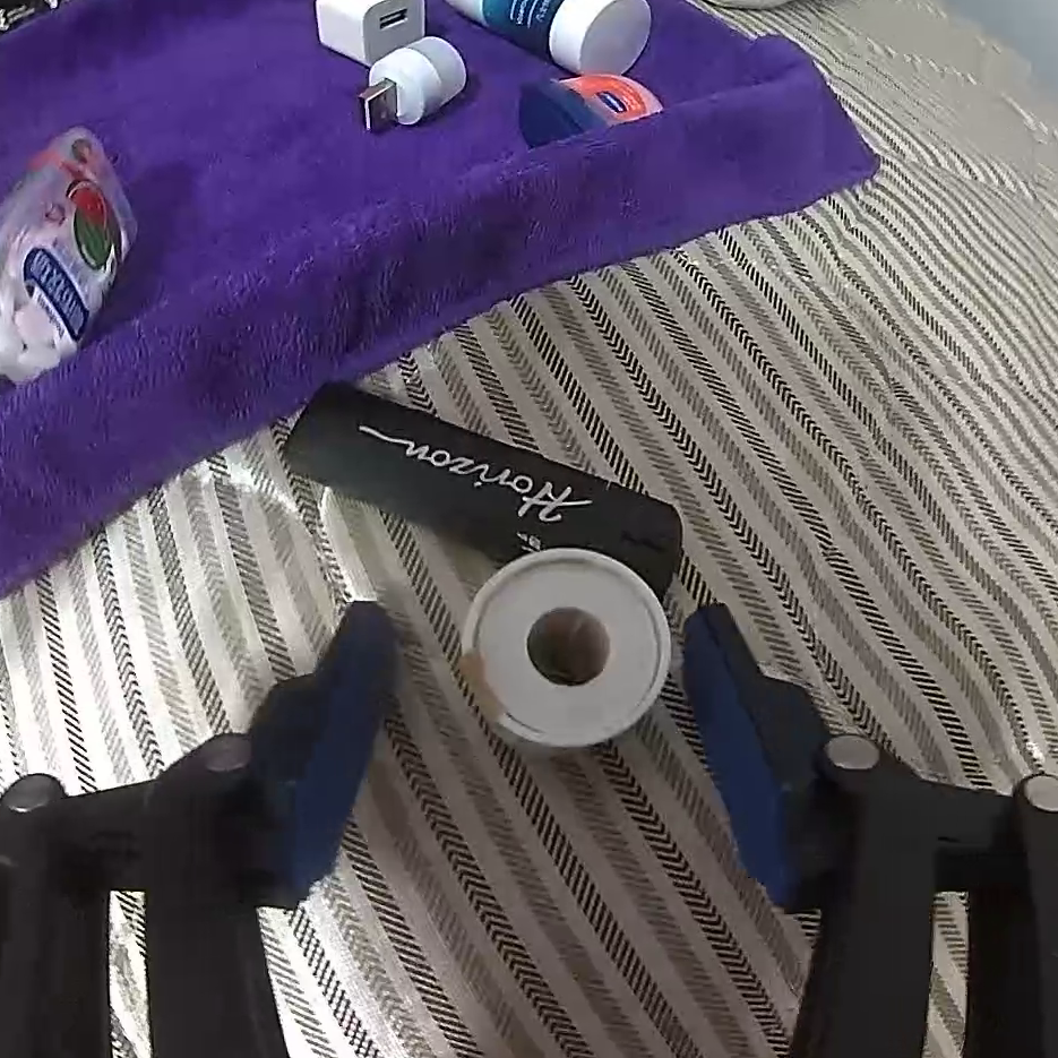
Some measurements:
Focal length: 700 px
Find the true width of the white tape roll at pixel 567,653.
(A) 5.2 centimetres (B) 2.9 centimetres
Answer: B
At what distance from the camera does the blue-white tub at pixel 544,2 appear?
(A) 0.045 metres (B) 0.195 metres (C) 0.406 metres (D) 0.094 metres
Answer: B
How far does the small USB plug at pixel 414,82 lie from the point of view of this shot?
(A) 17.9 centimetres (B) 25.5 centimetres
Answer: A
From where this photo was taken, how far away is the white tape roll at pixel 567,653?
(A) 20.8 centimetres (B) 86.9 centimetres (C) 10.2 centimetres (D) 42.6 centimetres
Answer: C
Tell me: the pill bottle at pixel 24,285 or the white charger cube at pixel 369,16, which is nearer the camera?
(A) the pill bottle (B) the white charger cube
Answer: A
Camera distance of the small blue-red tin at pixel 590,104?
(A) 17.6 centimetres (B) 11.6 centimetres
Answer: A
